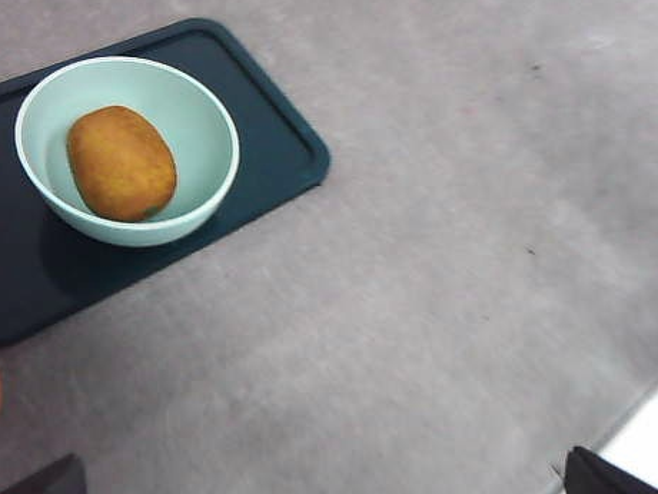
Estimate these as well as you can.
Would the bowl make it through a 160 millimetres-wide passage?
a: No b: Yes
b
